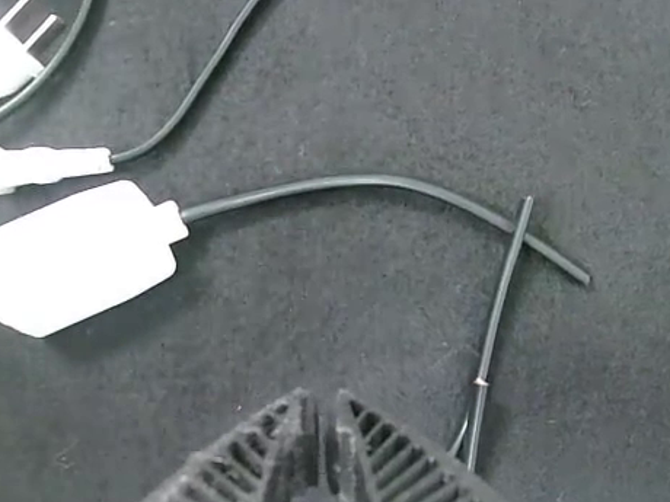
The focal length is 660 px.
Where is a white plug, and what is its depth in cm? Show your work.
Location: (82, 255)
Opposite edges: (61, 201), (107, 308)
Span in the image = √((107 − 61)² + (308 − 201)²) = 116 px
Real span ≈ 3.3 cm
Distance from the camera = focal length × real span / span in the image = 660 × 3.3 / 116 = 18.8 cm
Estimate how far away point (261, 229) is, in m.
0.201
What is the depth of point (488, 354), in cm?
18.6
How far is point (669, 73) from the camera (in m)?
0.196
